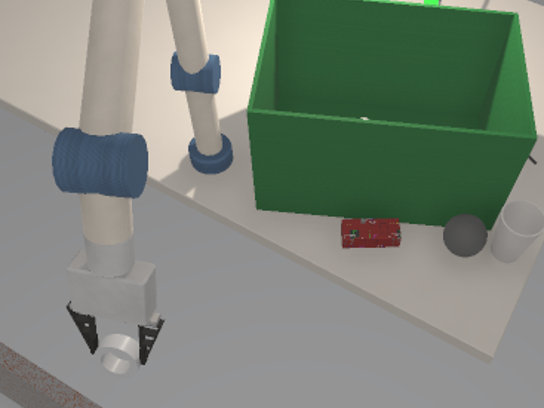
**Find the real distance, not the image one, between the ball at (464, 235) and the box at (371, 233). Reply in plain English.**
Somewhere around 140 mm.

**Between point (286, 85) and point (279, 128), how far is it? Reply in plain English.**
It's about 302 mm.

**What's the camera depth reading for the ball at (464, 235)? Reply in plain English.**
About 844 mm.

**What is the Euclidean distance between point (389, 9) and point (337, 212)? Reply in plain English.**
My estimate is 325 mm.

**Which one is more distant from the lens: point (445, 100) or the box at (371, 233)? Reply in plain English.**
My answer is point (445, 100).

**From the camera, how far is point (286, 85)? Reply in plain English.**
I'd estimate 1074 mm.

